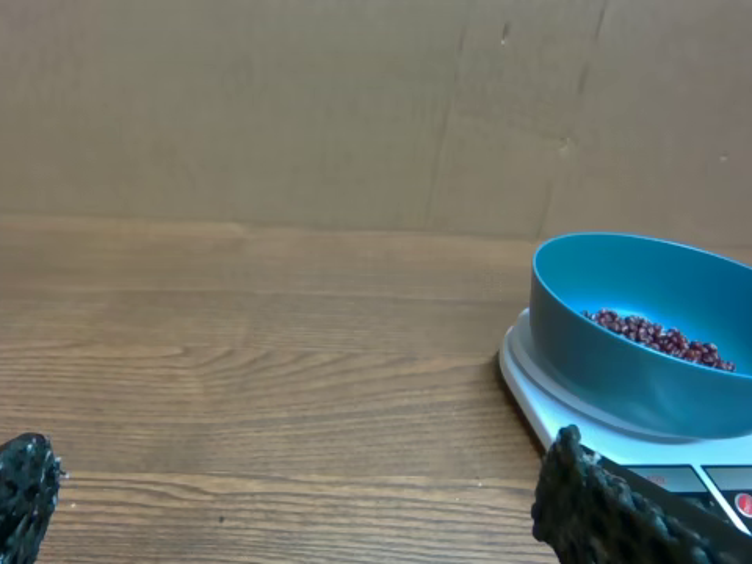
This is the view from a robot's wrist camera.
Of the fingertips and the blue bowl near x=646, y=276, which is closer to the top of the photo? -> the blue bowl near x=646, y=276
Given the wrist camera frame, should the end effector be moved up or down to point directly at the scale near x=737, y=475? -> down
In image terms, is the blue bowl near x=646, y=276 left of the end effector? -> no
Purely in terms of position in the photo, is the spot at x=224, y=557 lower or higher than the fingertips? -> lower
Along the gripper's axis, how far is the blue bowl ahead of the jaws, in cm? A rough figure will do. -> 28
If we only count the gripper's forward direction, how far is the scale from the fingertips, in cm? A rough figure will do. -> 14
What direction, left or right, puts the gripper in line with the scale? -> right
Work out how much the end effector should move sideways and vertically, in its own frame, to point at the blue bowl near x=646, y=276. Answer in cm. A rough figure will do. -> right: 26 / down: 9
